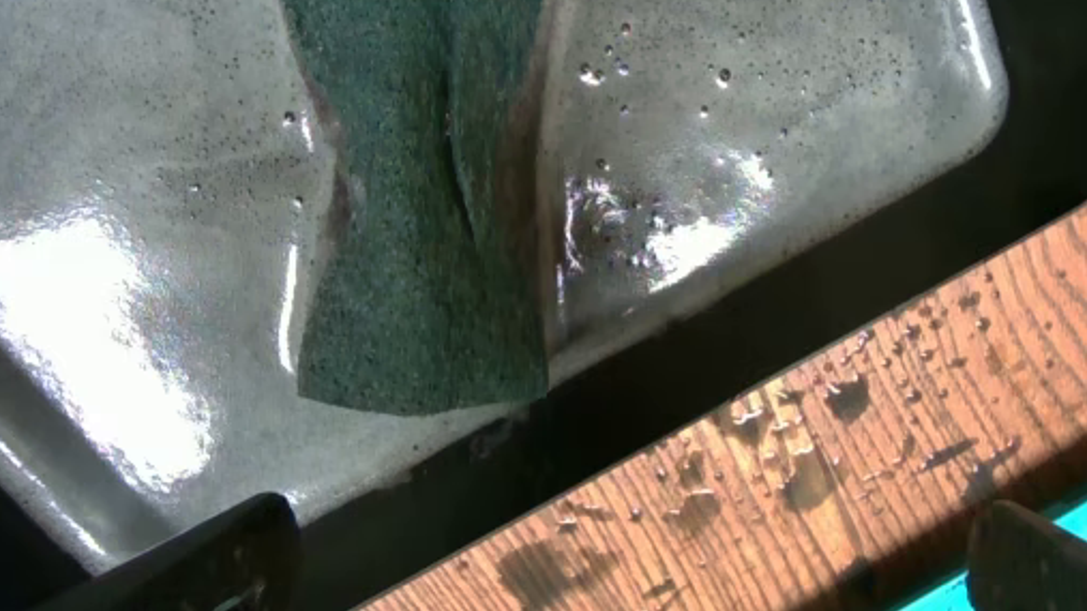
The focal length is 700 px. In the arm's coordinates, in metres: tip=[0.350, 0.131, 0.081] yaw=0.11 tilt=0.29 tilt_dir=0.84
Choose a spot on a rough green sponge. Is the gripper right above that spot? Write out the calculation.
Rough green sponge: pixel (410, 7)
Where the gripper would land: (560, 337)
Gap right in the image ≈ -0.029 m
Gap up in the image ≈ 0.073 m
Image right, in the arm's axes = (cos(yaw), sin(yaw)) = (cos(0.11), sin(0.11)) = (0.994, 0.110)
Image up, in the arm's axes = (-sin(yaw), cos(yaw)) = (-0.110, 0.994)
Move = gap right · image right + gap up · image up = -0.029 · (0.994, 0.110) + 0.073 · (-0.110, 0.994) = (-0.037, 0.069) m
New position = tip + move = (0.350, 0.131) + (-0.037, 0.069) = (0.313, 0.200) m
Distance to move = √((-0.037)² + 0.069²) = 0.078 m
Lined up (within 0.02 m)? 0.078 ≥ 0.02, so no
